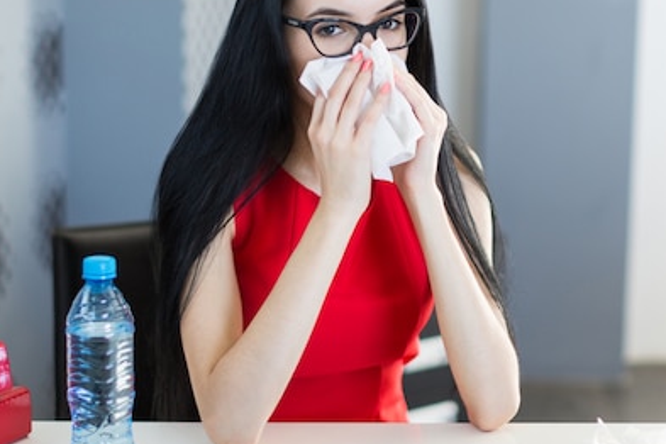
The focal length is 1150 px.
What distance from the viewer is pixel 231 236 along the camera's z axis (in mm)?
1548

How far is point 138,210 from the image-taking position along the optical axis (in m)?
2.97

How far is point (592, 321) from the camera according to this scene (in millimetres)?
3512

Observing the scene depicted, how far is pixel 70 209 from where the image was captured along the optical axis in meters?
2.94

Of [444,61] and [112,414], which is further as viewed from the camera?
[444,61]

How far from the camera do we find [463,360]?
142cm

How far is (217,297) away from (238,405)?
199 millimetres

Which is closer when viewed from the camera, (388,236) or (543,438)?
(543,438)

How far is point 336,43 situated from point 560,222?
6.91 feet

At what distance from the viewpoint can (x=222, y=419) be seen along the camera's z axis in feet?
4.29

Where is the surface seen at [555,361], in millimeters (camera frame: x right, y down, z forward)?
(688, 433, 3554)

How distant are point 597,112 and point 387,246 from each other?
1.92 m

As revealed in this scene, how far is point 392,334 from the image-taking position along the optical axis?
1.59 meters

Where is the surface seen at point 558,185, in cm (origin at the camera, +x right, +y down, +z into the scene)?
(67, -11, 342)

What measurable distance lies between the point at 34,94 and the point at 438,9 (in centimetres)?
139

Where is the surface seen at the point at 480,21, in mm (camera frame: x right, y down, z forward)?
(452, -615, 3507)

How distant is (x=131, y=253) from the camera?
1786 millimetres

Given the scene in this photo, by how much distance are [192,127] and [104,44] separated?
1368 millimetres

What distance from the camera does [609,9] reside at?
10.8 feet

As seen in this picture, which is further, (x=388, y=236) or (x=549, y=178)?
(x=549, y=178)

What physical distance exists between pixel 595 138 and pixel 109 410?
2.39 metres

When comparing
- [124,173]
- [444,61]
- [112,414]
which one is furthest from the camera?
[444,61]

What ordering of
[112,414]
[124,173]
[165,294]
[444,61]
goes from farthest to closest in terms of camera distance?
[444,61] > [124,173] > [165,294] > [112,414]
